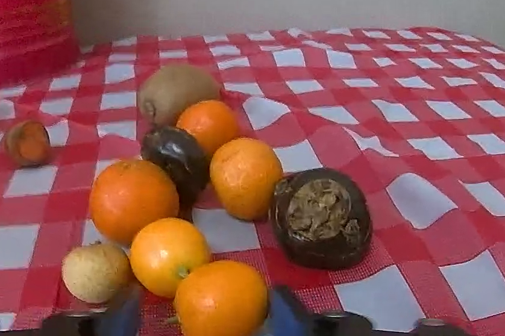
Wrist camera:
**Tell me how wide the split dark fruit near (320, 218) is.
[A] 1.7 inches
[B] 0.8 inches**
[A] 1.7 inches

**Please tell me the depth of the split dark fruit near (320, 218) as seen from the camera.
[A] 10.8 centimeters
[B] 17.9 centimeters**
[B] 17.9 centimeters

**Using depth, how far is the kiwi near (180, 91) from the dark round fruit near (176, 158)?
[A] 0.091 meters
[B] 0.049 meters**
[A] 0.091 meters

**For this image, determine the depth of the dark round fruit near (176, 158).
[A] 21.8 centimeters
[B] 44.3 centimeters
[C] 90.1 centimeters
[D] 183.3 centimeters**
[A] 21.8 centimeters

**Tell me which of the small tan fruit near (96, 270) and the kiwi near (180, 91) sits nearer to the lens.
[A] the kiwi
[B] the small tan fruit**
[B] the small tan fruit

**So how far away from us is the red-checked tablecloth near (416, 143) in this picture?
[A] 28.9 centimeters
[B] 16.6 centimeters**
[A] 28.9 centimeters

